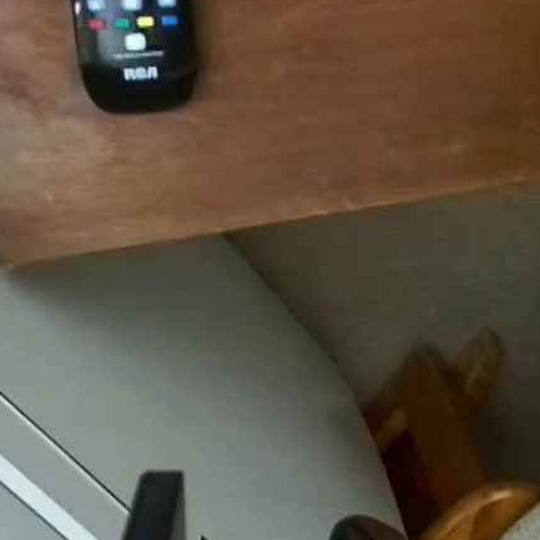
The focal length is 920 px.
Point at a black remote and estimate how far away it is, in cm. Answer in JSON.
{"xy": [147, 53], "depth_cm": 39.4}
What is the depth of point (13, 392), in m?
0.42
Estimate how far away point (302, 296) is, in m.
0.92
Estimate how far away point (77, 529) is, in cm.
40.4
